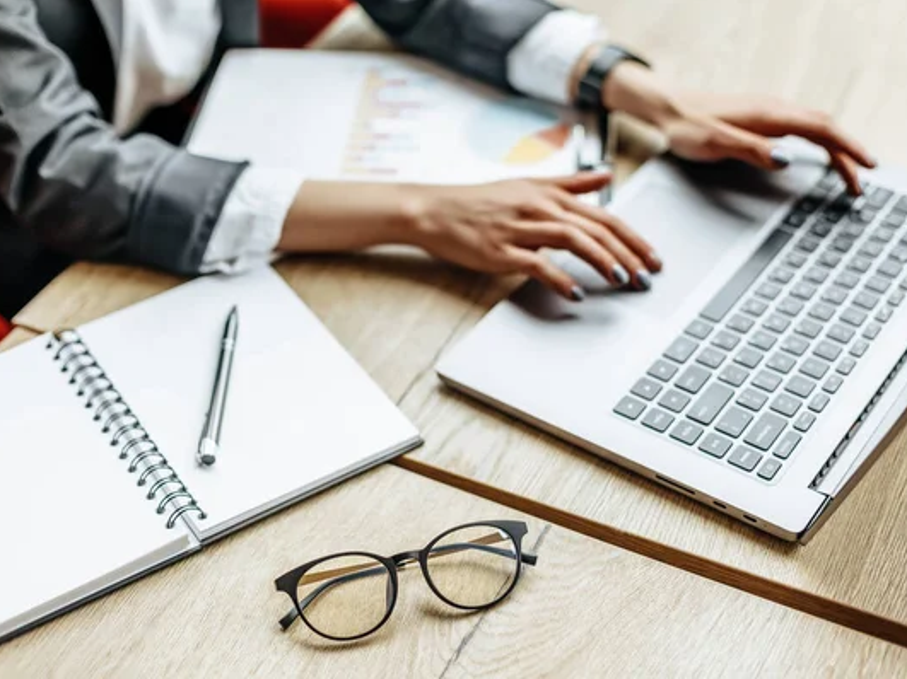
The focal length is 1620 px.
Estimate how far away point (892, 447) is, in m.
0.901
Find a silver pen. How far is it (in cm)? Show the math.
Position in the image: (219, 394)
Edges: (205, 464), (234, 307)
Apparent span = √((234 − 205)² + (464 − 307)²) = 160 px
True span ≈ 9.1 cm
Depth = focal length × true span ÷ apparent span = 1620 × 9.1 ÷ 160 = 92.1 cm
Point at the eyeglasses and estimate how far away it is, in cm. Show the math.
Position in the image: (374, 579)
Edges: (279, 623), (535, 555)
Apparent span = √((535 − 279)² + (623 − 555)²) = 265 px
True span ≈ 14.2 cm
Depth = focal length × true span ÷ apparent span = 1620 × 14.2 ÷ 265 = 86.8 cm
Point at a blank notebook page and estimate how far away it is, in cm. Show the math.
Position in the image: (267, 391)
Edges: (99, 319), (376, 459)
Apparent span = √((376 − 99)² + (459 − 319)²) = 310 px
True span ≈ 18.3 cm
Depth = focal length × true span ÷ apparent span = 1620 × 18.3 ÷ 310 = 95.6 cm
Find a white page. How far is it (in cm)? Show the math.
Position in the image: (380, 121)
Edges: (205, 101), (598, 145)
Apparent span = √((598 − 205)² + (145 − 101)²) = 395 px
True span ≈ 28.1 cm
Depth = focal length × true span ÷ apparent span = 1620 × 28.1 ÷ 395 = 115.2 cm
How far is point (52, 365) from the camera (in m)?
0.973
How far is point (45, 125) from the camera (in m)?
1.042
